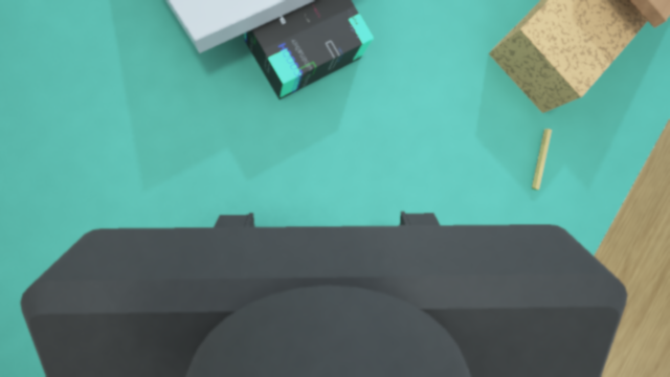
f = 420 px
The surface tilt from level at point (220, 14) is 17 degrees.
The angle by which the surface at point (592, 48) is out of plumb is 90 degrees.
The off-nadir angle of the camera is 13 degrees.
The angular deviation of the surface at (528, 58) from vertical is 0 degrees.
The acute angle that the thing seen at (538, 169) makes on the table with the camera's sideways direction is 73 degrees.
